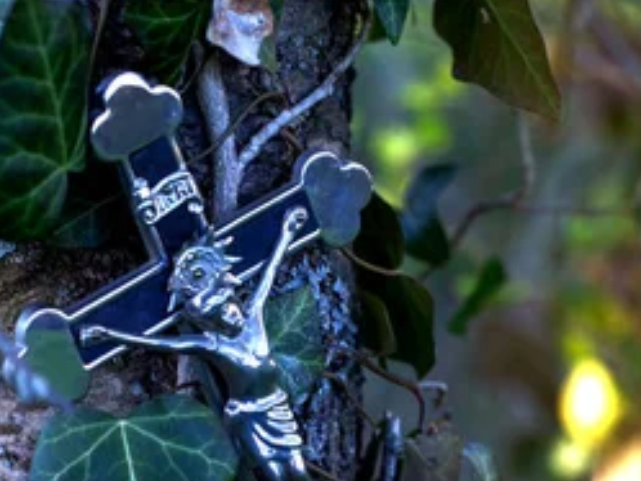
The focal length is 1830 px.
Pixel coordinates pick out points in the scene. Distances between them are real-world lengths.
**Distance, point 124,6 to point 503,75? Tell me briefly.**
Just about 0.116 m.

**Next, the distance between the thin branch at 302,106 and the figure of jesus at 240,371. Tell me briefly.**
roughly 0.073 m

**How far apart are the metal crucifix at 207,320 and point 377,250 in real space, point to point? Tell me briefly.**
Approximately 0.083 m.

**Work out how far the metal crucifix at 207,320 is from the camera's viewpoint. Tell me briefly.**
0.449 m, roughly.

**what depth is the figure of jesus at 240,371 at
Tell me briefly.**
It's about 0.454 m away.

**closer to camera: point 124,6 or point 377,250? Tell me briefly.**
Point 124,6 is the nearer one.

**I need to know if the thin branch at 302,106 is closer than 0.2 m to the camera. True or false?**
false

